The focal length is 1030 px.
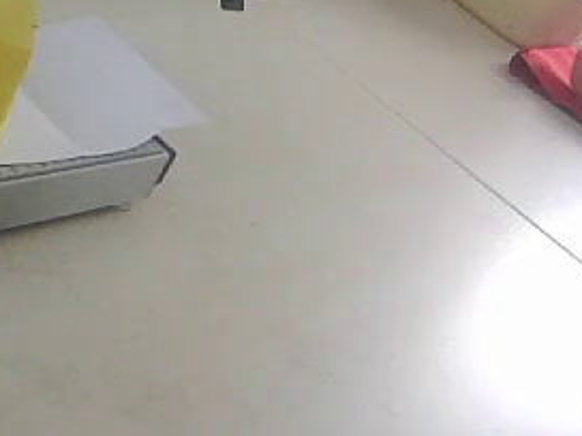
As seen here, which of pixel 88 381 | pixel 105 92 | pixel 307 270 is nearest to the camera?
pixel 88 381

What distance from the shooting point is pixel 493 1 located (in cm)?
138.9

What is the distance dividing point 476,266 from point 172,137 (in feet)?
0.797

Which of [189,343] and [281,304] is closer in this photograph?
[189,343]

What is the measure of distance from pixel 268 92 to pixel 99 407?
0.429 metres

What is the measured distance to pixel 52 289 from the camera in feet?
1.601

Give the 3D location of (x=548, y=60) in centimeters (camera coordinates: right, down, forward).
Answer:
(31.2, -19.0, 130.0)

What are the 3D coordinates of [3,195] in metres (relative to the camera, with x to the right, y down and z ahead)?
(-0.135, -0.011, 0.478)

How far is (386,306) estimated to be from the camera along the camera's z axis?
0.644 metres

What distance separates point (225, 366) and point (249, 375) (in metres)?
0.013

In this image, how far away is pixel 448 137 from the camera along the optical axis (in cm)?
95.4

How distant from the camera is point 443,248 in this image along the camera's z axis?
0.754 meters

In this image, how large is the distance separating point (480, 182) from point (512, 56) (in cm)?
45.3

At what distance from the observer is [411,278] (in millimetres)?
691

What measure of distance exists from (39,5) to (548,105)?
66.8 cm

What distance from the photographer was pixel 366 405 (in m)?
0.546

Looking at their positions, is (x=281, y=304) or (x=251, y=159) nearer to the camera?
(x=281, y=304)

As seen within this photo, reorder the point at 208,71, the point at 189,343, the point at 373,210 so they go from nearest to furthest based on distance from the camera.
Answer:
1. the point at 189,343
2. the point at 373,210
3. the point at 208,71

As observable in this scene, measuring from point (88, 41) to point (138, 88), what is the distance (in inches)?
1.81

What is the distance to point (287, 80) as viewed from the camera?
0.868 m

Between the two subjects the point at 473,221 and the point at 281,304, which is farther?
the point at 473,221

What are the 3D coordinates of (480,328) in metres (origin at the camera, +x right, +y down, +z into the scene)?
(0.124, 0.073, 0.684)

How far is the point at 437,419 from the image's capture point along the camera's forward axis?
0.569 meters
